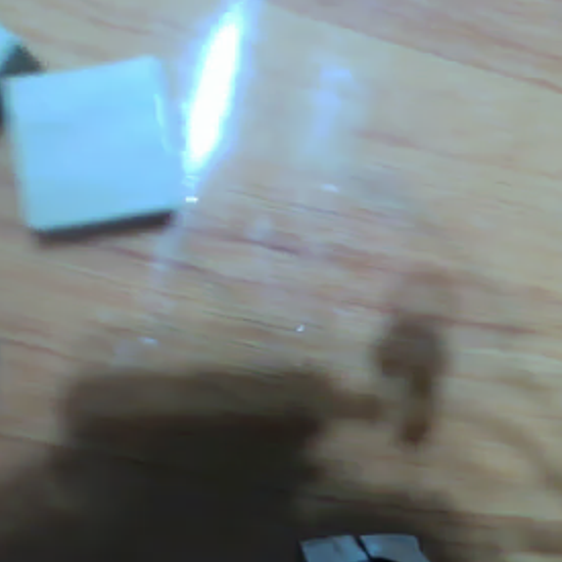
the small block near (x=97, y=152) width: 5.2 centimeters
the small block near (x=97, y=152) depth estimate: 29.9 centimeters
